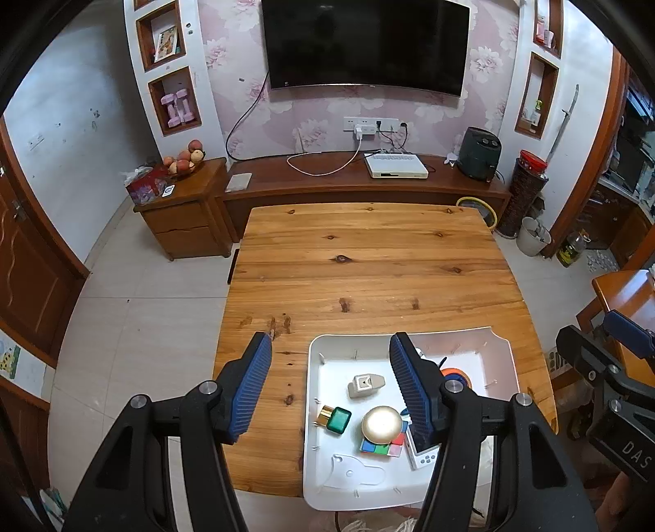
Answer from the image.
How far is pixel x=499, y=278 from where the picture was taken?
Maybe 49.1 cm.
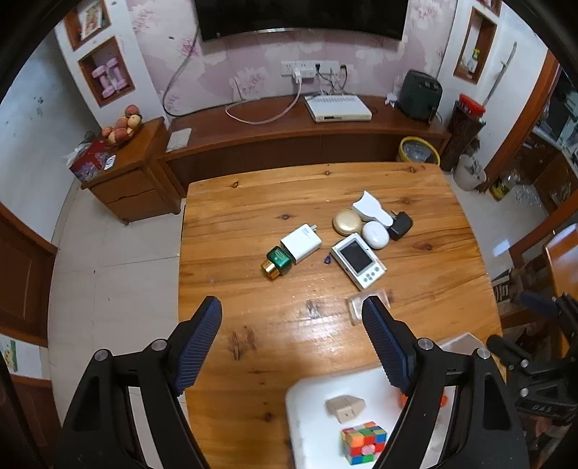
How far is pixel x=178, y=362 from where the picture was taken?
Maybe 6.5 cm.
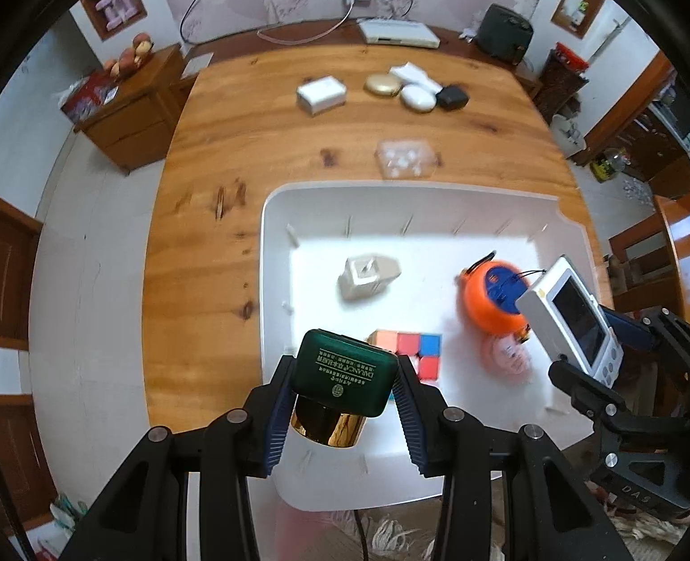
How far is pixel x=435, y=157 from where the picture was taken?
Maybe 31.5 cm.
